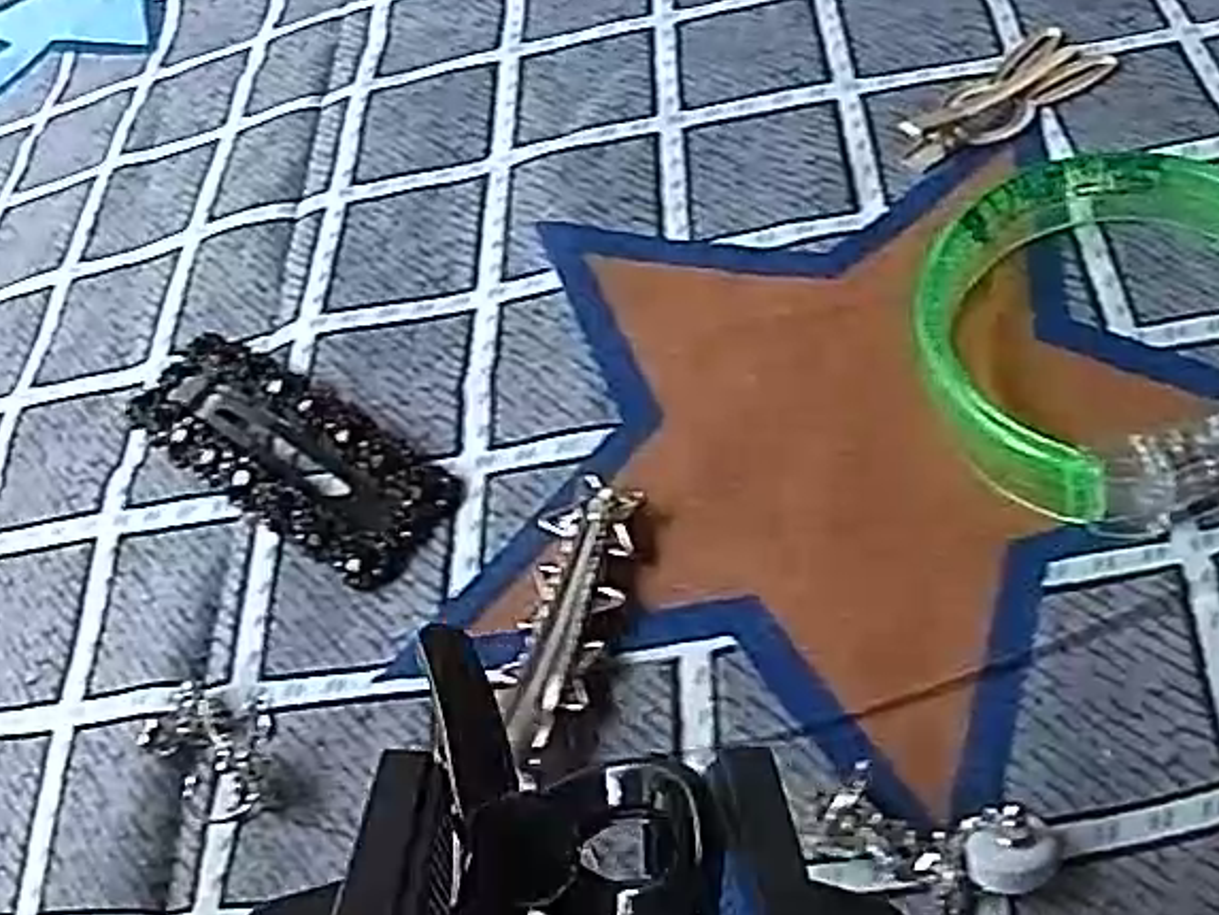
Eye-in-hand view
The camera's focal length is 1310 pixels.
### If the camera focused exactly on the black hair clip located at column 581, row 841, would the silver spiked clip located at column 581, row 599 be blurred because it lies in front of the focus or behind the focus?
behind the focus

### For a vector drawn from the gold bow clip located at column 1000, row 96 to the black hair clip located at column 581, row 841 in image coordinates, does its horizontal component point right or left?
left

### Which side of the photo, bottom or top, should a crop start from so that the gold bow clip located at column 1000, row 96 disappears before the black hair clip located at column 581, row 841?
top

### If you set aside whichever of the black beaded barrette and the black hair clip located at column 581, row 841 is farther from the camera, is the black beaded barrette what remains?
no

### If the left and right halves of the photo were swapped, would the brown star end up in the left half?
yes

